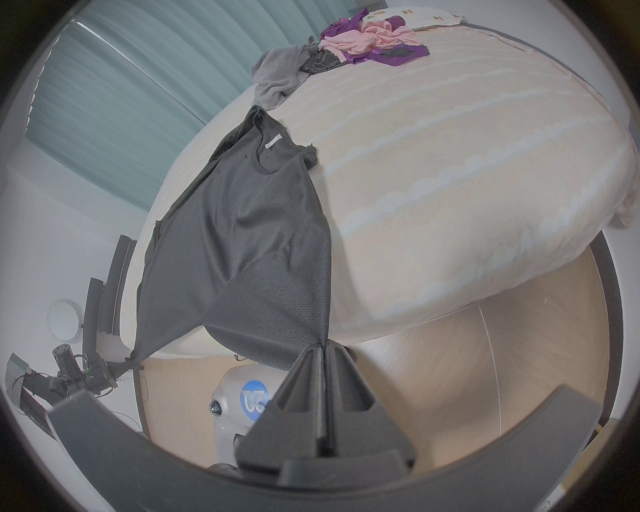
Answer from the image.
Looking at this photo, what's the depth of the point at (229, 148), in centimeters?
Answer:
32 cm.
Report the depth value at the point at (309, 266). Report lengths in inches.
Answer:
5 in.
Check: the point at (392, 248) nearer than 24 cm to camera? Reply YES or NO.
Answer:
YES.
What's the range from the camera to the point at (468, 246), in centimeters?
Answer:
10 cm.
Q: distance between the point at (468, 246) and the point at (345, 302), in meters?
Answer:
0.10 m.
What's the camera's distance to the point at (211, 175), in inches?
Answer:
13 in.
